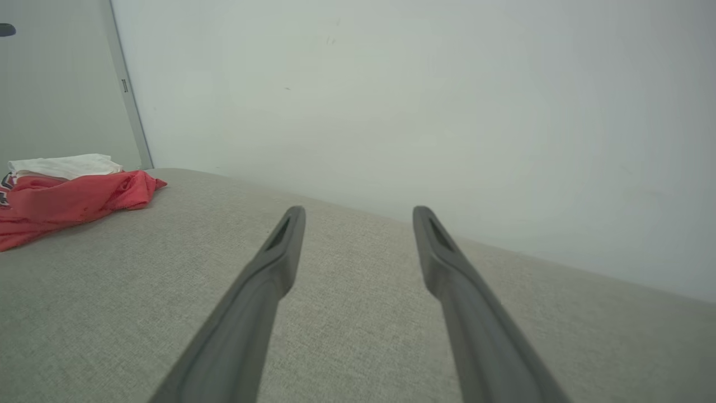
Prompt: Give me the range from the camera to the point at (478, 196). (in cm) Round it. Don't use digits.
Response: Forty-nine centimetres

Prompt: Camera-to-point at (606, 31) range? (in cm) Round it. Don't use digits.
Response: Thirty-four centimetres

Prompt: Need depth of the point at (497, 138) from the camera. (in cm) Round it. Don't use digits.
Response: Forty-five centimetres

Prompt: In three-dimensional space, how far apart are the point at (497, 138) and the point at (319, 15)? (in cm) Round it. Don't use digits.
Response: Thirty-nine centimetres

